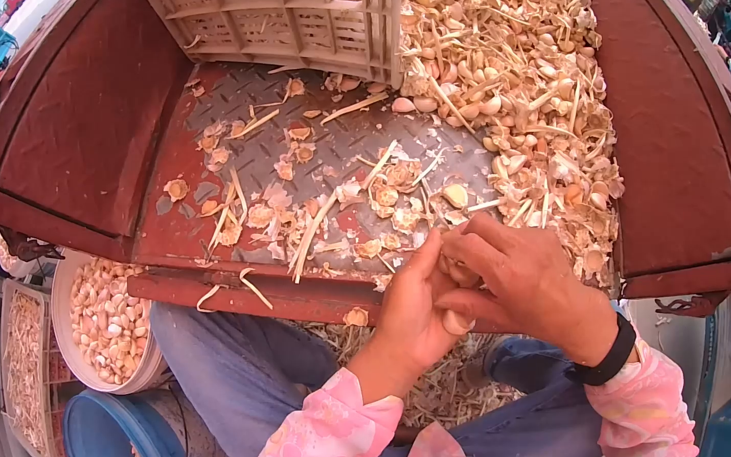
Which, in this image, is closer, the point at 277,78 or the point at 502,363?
the point at 277,78

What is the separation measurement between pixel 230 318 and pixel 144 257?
141 mm

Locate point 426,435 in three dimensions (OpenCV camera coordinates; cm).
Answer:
(8.2, 26.4, 33.6)

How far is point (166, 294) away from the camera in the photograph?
295 millimetres

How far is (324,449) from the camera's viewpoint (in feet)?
0.683

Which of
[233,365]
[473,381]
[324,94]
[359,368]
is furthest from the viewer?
[473,381]

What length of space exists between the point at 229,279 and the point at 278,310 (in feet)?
0.203

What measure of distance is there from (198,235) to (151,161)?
128 millimetres

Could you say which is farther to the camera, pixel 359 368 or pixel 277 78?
pixel 277 78

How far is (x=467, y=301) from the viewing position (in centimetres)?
22.6

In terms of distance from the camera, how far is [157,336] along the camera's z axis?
319mm

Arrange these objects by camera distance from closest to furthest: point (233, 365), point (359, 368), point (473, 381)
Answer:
point (359, 368)
point (233, 365)
point (473, 381)

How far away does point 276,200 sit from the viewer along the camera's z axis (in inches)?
12.76

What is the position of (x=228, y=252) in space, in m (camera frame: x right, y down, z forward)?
(-0.142, 0.023, 0.305)

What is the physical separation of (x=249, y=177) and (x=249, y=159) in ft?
0.080

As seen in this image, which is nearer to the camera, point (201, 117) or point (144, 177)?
point (144, 177)

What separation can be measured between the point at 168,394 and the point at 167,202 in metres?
0.430

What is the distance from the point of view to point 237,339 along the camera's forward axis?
36.1cm

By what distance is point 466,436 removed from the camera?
1.050 feet

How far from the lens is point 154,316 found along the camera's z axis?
321 mm

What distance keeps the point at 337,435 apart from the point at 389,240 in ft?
0.619

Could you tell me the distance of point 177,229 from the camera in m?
0.314

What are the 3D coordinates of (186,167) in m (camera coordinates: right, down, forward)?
(-0.218, -0.081, 0.339)
